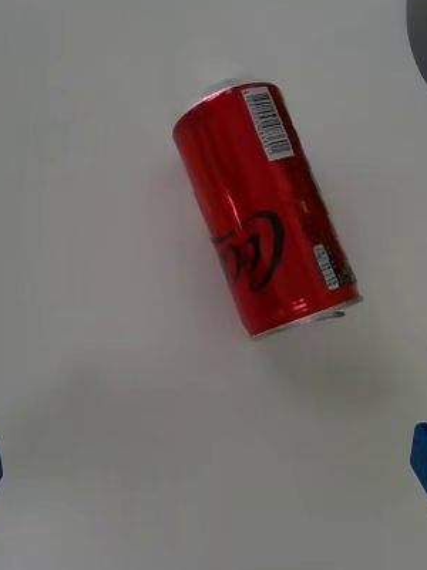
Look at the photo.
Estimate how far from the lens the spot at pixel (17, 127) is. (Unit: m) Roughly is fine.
Approximately 0.26 m.

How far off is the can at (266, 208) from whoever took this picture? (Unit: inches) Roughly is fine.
Approximately 9 in.

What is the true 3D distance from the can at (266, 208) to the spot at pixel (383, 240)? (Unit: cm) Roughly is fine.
About 9 cm apart.

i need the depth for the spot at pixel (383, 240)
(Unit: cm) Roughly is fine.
About 29 cm.

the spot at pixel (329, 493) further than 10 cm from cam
Yes

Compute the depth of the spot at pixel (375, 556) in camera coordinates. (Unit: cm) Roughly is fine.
Roughly 26 cm.

